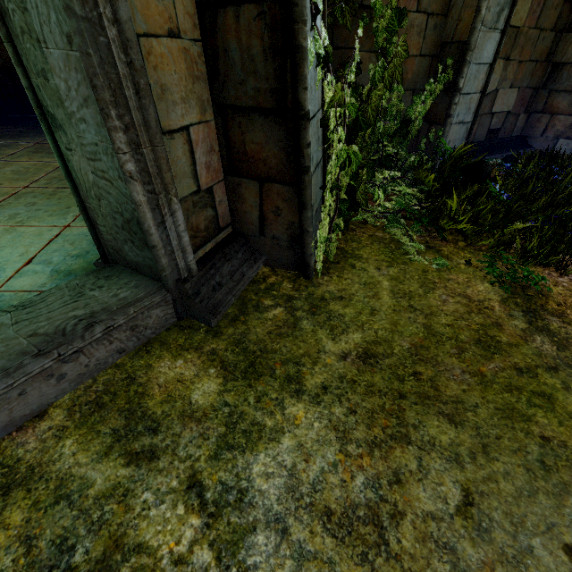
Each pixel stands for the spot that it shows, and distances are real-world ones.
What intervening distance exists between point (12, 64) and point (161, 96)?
27.8ft

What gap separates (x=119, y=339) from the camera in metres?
1.93

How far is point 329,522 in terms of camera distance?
1.34 metres

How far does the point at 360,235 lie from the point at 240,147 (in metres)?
1.61

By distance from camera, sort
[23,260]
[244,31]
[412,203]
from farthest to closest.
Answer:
[412,203] → [23,260] → [244,31]

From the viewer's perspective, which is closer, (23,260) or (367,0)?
(23,260)

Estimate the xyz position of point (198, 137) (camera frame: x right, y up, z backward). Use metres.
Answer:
(-0.63, 1.07, -2.06)

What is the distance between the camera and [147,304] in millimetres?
2012

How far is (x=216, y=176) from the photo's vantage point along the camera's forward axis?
7.70ft

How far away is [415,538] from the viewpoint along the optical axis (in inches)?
50.5

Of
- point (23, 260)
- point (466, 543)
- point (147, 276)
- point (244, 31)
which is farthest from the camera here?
point (23, 260)

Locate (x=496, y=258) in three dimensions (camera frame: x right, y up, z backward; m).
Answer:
(2.14, 0.28, -2.91)

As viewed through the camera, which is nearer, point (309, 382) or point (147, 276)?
point (309, 382)

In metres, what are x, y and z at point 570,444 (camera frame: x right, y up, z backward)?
(1.52, -0.85, -1.53)

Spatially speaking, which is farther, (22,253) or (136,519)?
(22,253)

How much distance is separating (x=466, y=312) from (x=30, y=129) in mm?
9135

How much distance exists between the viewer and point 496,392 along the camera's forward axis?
1.78m

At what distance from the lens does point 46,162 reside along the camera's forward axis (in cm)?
484

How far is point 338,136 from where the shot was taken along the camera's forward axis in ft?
6.53

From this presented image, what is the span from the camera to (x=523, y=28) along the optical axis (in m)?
4.93

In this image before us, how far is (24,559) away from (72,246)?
102 inches

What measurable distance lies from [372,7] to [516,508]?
493 centimetres

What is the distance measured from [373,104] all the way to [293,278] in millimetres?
1583
